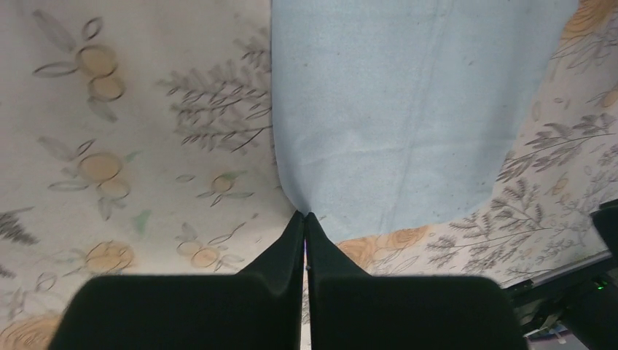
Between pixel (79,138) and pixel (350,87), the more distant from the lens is pixel (350,87).
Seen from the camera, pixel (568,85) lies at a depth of 16.3 cm.
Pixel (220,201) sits 13.3 cm from the camera.
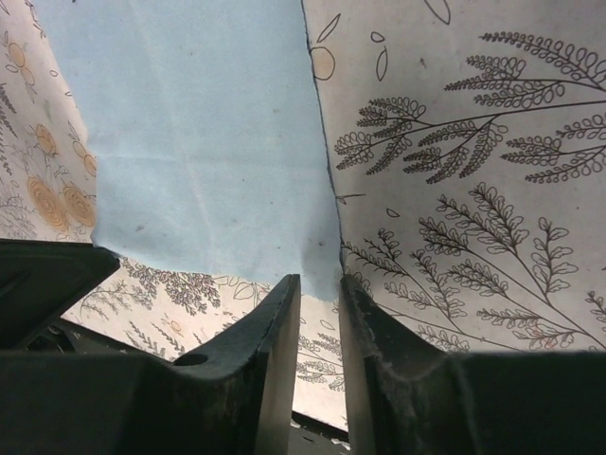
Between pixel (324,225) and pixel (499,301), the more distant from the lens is pixel (324,225).
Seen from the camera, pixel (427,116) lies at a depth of 10.6 cm.
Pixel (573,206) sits 9.6 cm from the camera.
